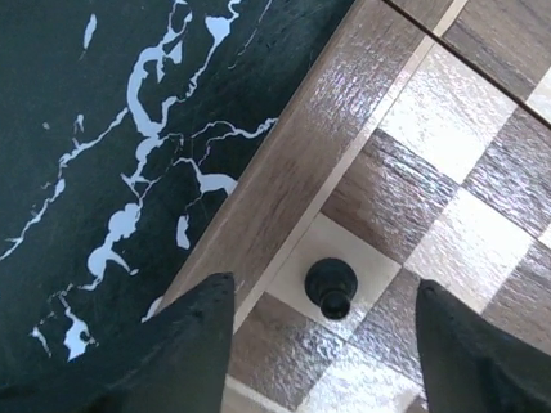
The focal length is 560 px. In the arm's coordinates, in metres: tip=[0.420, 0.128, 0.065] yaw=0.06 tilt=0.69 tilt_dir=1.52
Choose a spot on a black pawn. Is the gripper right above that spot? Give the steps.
Black pawn: at (331, 283)
Spot straight below the gripper: (318, 274)
Error right in the picture ≈ 0.004 m
Error up in the picture ≈ -0.002 m
Picture right, in the arm's axes = (cos(yaw), sin(yaw)) = (cos(0.06), sin(0.06)) = (0.998, 0.060)
Picture up, in the arm's axes = (-sin(yaw), cos(yaw)) = (-0.060, 0.998)
Move = error right × picture right + error up × picture up = 0.004 × (0.998, 0.060) + (-0.002) × (-0.060, 0.998) = (0.004, -0.002) m
New position = tip + move = (0.420, 0.128) + (0.004, -0.002) = (0.424, 0.126) m
Length of the move = √(0.004² + (-0.002)²) = 0.004 m
Lined up (within 0.02 m)? 0.004 < 0.02, so yes
